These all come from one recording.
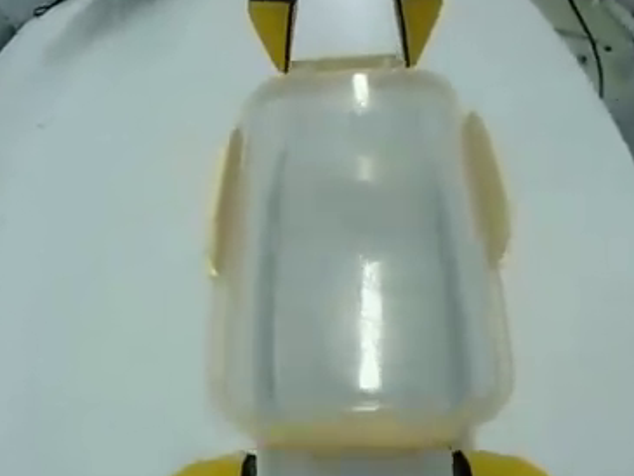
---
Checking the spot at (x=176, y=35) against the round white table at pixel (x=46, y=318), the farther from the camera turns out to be the spot at (x=176, y=35).
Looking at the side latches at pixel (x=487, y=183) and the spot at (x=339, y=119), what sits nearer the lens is the side latches at pixel (x=487, y=183).
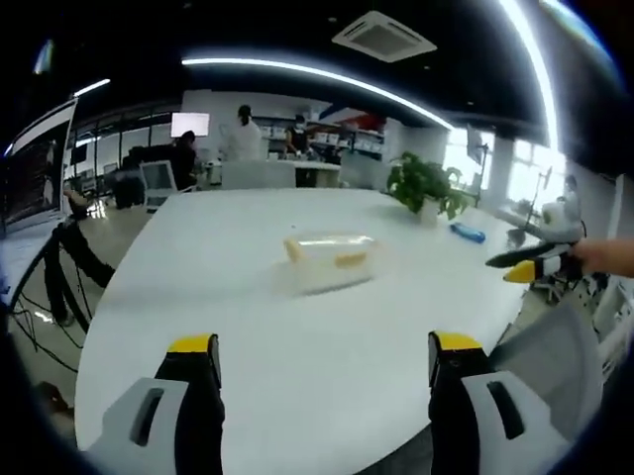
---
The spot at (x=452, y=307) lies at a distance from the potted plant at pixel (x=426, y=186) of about 55 cm.
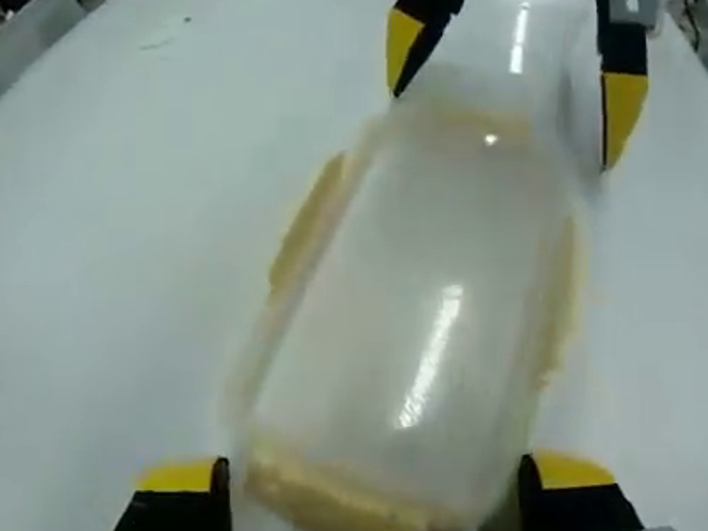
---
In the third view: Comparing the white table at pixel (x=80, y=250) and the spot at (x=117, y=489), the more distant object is the white table at pixel (x=80, y=250).
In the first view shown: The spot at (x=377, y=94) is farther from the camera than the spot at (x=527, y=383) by 11 cm.
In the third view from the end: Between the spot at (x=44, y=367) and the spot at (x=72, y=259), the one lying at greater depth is the spot at (x=72, y=259).
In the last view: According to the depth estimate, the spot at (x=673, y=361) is 12 cm from the camera.
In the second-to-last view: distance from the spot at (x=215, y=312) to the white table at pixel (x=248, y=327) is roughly 6 cm
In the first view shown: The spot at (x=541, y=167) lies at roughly 23 cm from the camera.
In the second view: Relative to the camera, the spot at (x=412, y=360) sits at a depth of 24 cm.
